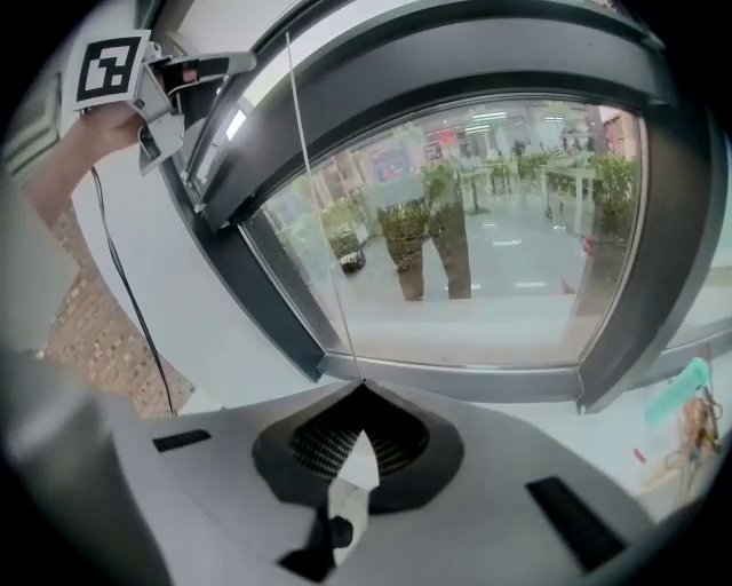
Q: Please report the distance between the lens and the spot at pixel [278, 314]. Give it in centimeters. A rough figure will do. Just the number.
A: 51
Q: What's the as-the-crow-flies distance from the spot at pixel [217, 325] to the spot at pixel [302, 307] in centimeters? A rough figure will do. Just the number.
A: 27
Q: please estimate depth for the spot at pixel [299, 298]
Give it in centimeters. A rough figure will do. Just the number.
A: 57
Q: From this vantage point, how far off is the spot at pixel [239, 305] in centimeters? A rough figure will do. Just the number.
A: 43
